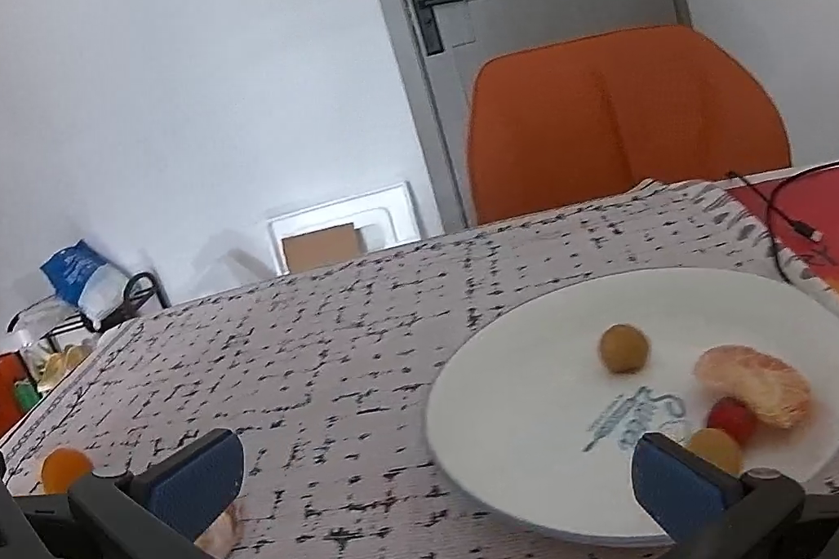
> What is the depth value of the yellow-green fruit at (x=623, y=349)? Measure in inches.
12.4 in
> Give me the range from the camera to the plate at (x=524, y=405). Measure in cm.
31.2 cm
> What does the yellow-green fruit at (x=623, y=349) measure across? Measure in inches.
1.1 in
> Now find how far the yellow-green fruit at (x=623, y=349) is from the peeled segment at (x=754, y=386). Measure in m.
0.085 m
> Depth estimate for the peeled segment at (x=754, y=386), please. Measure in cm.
24.1 cm
